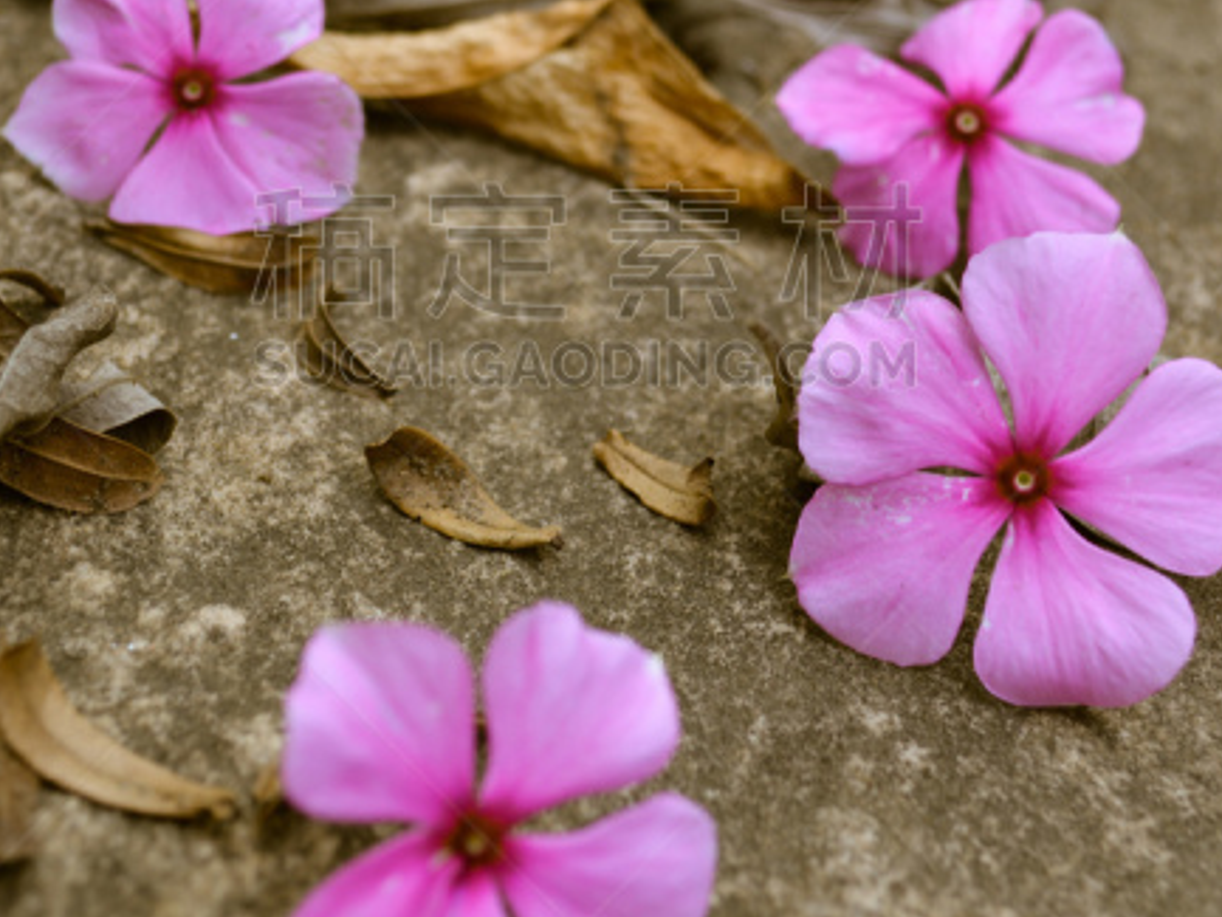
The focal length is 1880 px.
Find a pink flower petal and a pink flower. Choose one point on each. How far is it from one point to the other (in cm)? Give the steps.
Pink flower petal: at (616, 901), depth ~ 13.7 cm
Pink flower: at (1020, 472), depth ~ 17.0 cm
Difference in the image plane ~ 4.7 cm
Depth difference = 17.0 - 13.7 = 3.3 cm
Distance = sqrt(difference in the image plane**2 + depth difference**2) = sqrt(4.7**2 + 3.3**2) = 5.7 cm
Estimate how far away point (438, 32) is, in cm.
21.3
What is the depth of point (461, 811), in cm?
14.2
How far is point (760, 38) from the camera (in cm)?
23.1
